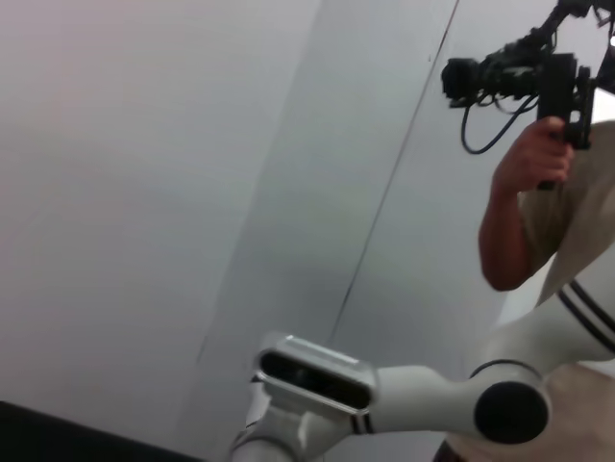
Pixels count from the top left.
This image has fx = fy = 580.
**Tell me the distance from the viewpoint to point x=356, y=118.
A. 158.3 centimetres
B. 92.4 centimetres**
B

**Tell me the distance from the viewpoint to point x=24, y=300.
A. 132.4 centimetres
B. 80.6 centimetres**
B

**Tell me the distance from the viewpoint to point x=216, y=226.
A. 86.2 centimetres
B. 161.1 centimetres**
A

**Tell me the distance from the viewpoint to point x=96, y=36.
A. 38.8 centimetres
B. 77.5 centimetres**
B

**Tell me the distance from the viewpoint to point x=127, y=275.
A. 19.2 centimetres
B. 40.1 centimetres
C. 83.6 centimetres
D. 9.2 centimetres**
C

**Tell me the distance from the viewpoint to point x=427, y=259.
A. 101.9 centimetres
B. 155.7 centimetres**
A

